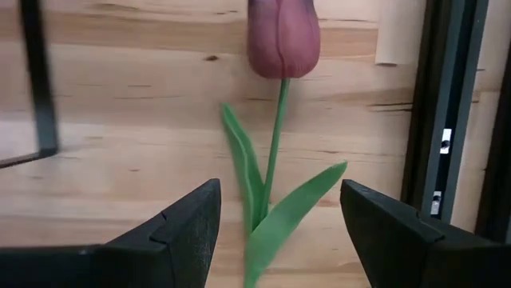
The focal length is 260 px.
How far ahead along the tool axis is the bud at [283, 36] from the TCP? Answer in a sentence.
Looking down the gripper's axis, the fingertips are behind the bud at [283, 36] by 1.1 in.
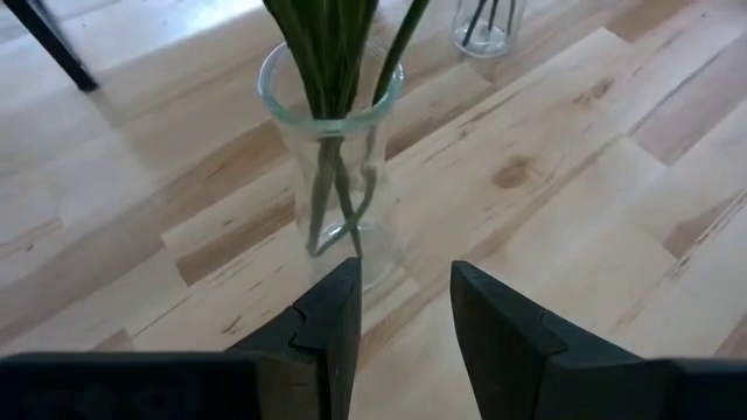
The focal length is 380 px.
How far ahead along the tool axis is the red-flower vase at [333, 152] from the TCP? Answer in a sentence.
Looking down the gripper's axis, the fingertips are behind the red-flower vase at [333, 152] by 1.5 in.
